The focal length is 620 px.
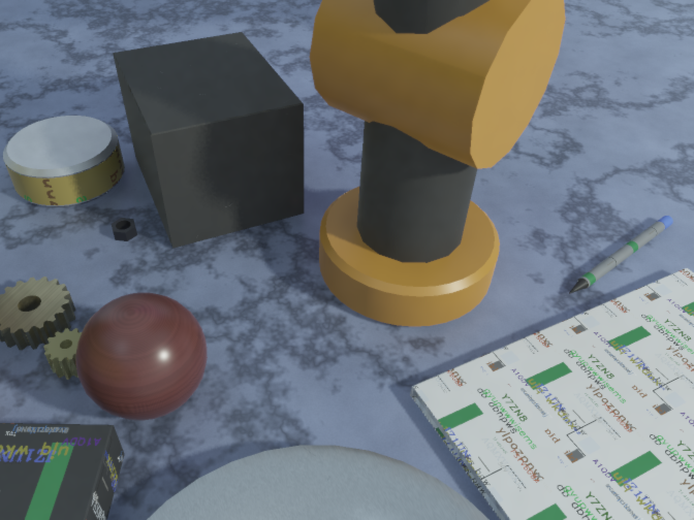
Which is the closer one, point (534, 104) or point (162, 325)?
point (162, 325)

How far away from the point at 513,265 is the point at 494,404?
12.8 centimetres

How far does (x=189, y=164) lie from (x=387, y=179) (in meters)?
0.135

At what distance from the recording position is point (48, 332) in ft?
1.199

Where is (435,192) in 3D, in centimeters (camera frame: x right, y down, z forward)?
(4.9, -3.8, 34.8)

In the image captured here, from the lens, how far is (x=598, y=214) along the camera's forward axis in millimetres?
486

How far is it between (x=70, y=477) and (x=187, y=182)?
7.82 inches

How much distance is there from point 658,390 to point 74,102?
1.761 feet

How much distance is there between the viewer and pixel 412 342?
15.09 inches

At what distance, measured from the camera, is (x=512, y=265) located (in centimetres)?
43.8

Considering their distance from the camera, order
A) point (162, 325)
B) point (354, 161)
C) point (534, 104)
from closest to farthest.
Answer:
point (162, 325), point (534, 104), point (354, 161)

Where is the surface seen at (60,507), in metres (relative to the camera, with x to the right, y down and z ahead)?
(-0.126, 0.109, 0.267)

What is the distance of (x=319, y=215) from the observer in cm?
47.0

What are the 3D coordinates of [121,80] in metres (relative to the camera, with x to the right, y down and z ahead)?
(-0.166, -0.132, 0.449)

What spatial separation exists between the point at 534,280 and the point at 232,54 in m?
0.271

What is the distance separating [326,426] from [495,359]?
4.17 inches

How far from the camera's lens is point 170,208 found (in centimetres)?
41.3

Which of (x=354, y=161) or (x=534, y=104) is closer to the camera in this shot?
(x=534, y=104)

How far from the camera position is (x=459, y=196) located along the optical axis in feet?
1.175

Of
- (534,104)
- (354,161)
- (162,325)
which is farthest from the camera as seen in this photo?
(354,161)

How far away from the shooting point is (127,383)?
292 mm

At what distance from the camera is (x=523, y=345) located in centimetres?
37.3
